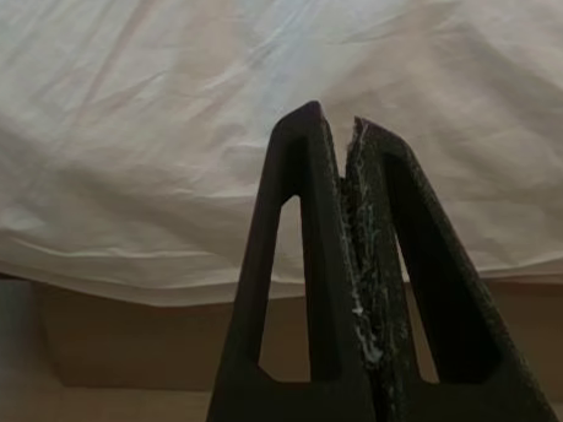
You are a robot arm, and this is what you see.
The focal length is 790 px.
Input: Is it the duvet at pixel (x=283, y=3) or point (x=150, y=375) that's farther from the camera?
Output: Point (x=150, y=375).
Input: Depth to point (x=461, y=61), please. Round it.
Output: 0.46 meters.
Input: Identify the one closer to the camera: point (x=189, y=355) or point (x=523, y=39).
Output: Point (x=523, y=39).
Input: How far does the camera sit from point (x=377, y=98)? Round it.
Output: 0.46 meters.
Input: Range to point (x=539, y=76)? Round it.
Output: 0.45 meters.
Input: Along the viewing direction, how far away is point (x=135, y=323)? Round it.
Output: 0.81 meters.
